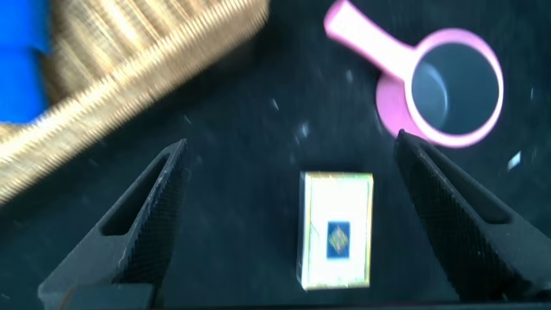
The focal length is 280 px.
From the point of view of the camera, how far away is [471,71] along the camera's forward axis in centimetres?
23.6

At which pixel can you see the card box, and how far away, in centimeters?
[335, 228], 23.4 centimeters

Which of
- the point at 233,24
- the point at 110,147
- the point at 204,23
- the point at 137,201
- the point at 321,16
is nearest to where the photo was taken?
the point at 137,201

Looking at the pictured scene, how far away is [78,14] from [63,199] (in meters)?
0.145

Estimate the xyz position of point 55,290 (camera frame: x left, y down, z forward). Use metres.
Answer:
(0.048, 0.031, 0.062)

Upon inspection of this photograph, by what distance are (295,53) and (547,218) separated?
318 mm

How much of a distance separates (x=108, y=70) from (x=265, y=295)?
227mm

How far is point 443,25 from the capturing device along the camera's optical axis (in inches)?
10.72

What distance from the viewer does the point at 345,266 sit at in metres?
0.235

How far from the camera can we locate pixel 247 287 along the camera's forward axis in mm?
239

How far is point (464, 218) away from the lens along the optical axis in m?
0.077

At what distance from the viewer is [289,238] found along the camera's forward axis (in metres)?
0.245

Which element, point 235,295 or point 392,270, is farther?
point 392,270

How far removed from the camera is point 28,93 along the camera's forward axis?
0.589ft

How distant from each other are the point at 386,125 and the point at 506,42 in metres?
0.165

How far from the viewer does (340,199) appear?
0.770ft

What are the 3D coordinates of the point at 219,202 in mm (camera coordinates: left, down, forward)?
(43, 41, 237)

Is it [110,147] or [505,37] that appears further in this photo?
[505,37]
